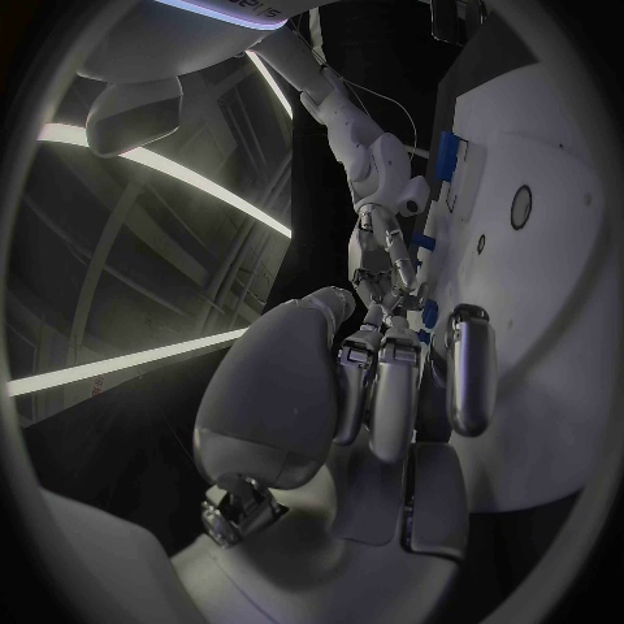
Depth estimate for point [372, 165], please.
About 19.2 cm
